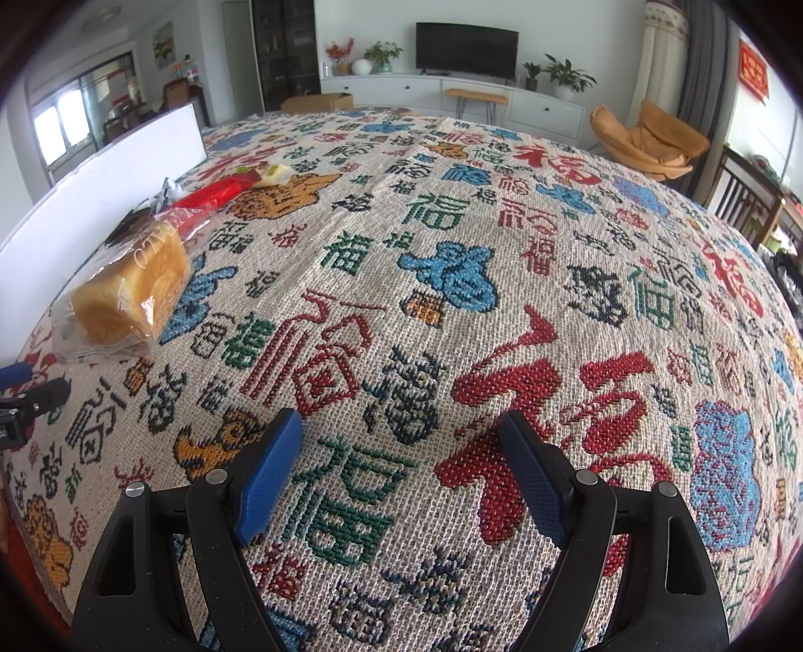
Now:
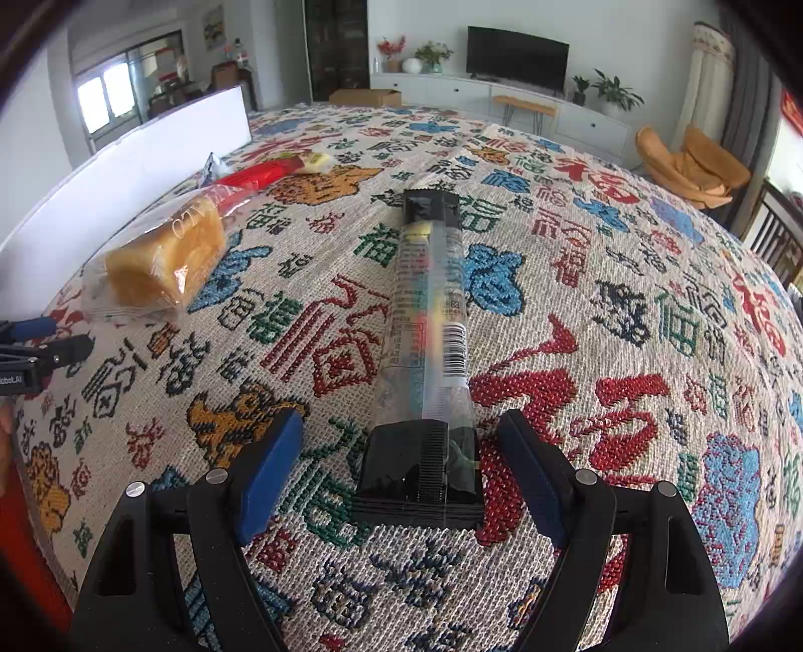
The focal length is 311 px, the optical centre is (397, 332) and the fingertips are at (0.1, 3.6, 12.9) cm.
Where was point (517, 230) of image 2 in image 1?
[483, 223]
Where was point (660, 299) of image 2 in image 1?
[633, 277]
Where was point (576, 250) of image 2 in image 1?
[544, 238]
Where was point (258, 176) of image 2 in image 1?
[216, 194]
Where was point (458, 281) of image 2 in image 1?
[430, 281]
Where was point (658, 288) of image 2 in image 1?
[630, 266]
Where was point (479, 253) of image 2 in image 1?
[447, 251]
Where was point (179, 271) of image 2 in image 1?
[146, 302]
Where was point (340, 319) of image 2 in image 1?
[315, 335]
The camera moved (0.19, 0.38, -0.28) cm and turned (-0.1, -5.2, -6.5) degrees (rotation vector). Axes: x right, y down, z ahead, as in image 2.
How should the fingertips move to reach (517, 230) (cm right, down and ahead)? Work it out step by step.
Same point in image 1: (483, 223)
Lens distortion: too large to triangulate
Estimated depth ≈ 19.3 cm
Right of the camera ≈ 8.2 cm
Down from the camera ≈ -7.0 cm
From the fingertips = (right, down, depth) − fingertips = (8.2, -7.0, 19.3) − (0.1, 3.6, 12.9) = (8.1, -10.6, 6.4) cm
If I closed now, would that point be between the fingertips? no
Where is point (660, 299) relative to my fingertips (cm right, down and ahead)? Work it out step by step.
Same point in image 1: (633, 277)
Lens distortion: too large to triangulate
Estimated depth ≈ 15.3 cm
Right of the camera ≈ 17.9 cm
Down from the camera ≈ -2.2 cm
From the fingertips = (right, down, depth) − fingertips = (17.9, -2.2, 15.3) − (0.1, 3.6, 12.9) = (17.8, -5.8, 2.4) cm
If I closed now, would that point be between the fingertips? no
